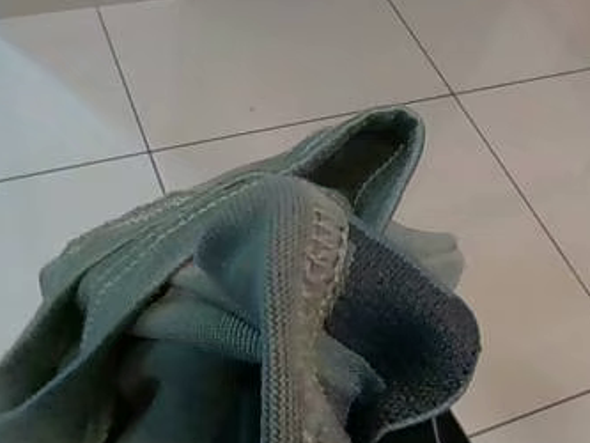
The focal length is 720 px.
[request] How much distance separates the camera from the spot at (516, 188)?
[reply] 110.5 cm.
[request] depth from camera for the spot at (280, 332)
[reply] 7.2 cm.
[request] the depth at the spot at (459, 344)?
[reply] 8.1 cm.
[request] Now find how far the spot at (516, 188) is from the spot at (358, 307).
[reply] 107.9 cm.
